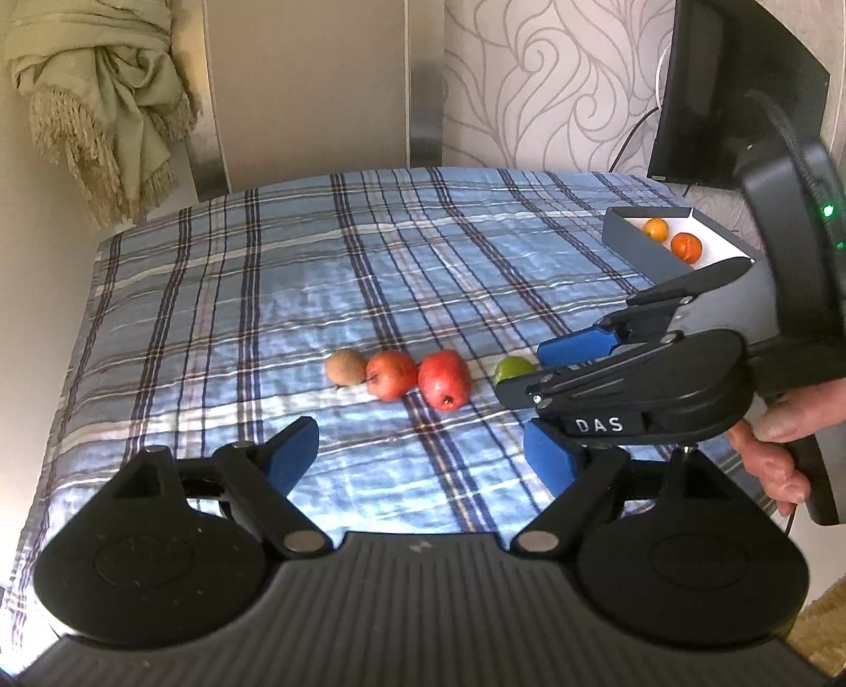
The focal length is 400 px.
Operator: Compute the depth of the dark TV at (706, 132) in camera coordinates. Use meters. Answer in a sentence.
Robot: Looking through the camera, the dark TV at (706, 132) is about 0.619 meters away.
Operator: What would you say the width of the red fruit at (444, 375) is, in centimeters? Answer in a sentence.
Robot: Side to side, the width of the red fruit at (444, 375) is about 3.0 centimeters.
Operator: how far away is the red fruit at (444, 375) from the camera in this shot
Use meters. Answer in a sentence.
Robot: The red fruit at (444, 375) has a depth from the camera of 0.222 meters.
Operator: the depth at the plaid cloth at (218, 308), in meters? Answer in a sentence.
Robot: The distance from the camera to the plaid cloth at (218, 308) is 0.310 meters.
